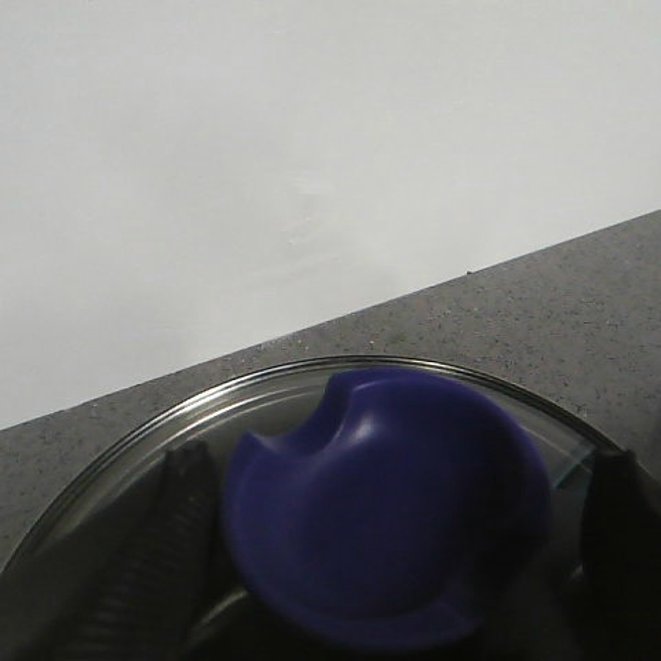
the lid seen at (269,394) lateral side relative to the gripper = Left.
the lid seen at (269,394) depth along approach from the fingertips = 9 cm.
